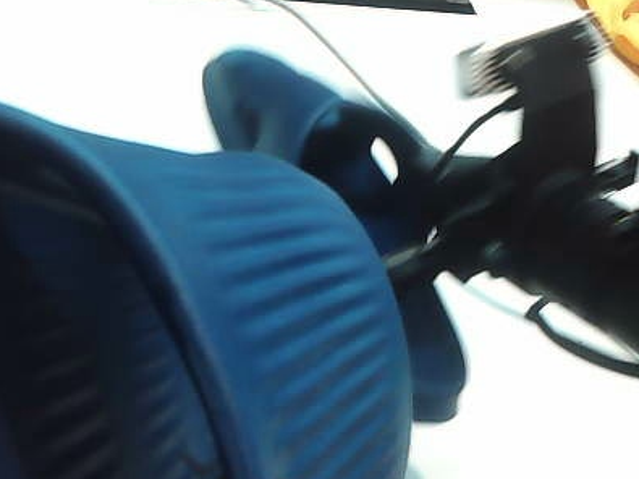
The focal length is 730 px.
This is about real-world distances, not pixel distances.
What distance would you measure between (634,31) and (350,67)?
412mm

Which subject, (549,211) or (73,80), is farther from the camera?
(73,80)

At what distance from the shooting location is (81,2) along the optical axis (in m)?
0.57

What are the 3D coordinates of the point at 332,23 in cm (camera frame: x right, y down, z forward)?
(1.2, -20.3, 68.2)

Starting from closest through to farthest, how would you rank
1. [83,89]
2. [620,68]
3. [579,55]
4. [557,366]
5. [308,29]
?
1. [579,55]
2. [83,89]
3. [557,366]
4. [308,29]
5. [620,68]

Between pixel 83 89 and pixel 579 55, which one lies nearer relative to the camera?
pixel 579 55

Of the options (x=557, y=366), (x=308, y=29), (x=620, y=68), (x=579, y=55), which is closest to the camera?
(x=579, y=55)

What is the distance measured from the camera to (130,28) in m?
0.57

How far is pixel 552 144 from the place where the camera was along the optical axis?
33.7cm

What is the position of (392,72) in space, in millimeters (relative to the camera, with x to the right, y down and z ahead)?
(68, -157, 682)

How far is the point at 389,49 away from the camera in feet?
2.29

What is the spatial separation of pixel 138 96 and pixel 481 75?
30.4 centimetres

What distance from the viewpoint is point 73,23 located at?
553 millimetres

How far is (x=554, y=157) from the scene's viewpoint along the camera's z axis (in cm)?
34.1

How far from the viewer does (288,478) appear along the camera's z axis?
9.4 cm

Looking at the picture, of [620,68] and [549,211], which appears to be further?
[620,68]

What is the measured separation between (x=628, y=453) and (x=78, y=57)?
50.6 centimetres

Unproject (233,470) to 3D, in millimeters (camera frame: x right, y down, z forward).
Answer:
(-10, 27, 87)

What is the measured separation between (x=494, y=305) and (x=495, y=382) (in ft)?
0.22

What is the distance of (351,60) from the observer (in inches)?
26.23

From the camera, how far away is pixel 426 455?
0.49 meters

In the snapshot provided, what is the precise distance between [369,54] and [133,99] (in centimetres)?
24.3

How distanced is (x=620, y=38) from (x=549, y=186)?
0.61 metres
